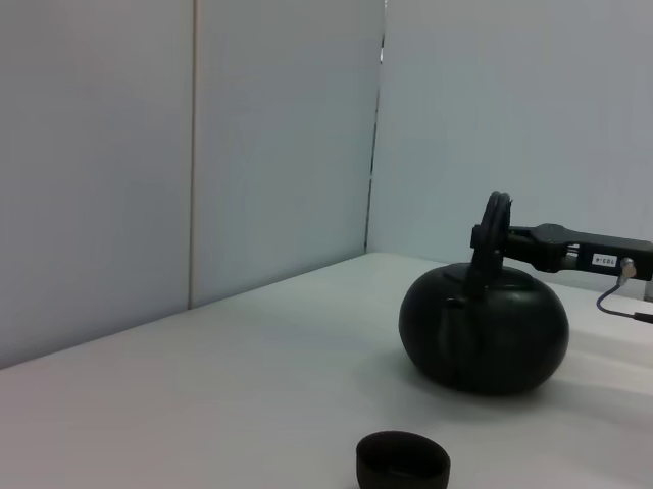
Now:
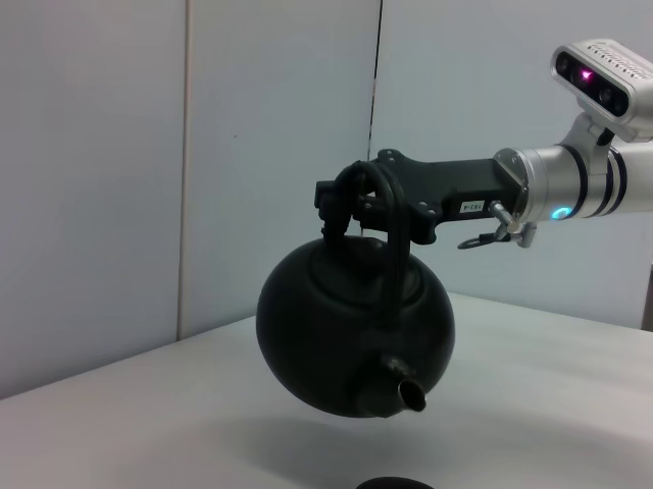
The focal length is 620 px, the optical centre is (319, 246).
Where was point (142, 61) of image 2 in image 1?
[152, 34]
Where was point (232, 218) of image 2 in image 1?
[240, 190]
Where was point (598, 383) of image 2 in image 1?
[598, 350]
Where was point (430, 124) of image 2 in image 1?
[436, 97]
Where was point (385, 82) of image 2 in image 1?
[392, 54]
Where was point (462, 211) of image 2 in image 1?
moved
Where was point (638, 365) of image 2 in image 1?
[638, 333]
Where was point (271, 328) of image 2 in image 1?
moved
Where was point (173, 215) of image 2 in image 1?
[184, 187]
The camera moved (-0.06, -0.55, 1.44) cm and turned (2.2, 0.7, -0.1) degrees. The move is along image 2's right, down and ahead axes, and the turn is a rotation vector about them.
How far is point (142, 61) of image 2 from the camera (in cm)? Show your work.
In image 1: (152, 34)
Lens distortion: small
Corrected for the turn = (152, 34) rotated by (-2.2, -0.7, 0.1) degrees = (146, 59)
Parallax in x = 146 - 142 = 4 px, too small to triangulate
Depth by eye ≈ 55.0 cm
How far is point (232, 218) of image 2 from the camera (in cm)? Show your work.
In image 1: (240, 190)
Lens distortion: small
Corrected for the turn = (240, 190) rotated by (-2.2, -0.7, 0.1) degrees = (233, 214)
Parallax in y = 214 - 218 = -4 px, too small to triangulate
Depth by eye ≈ 68.7 cm
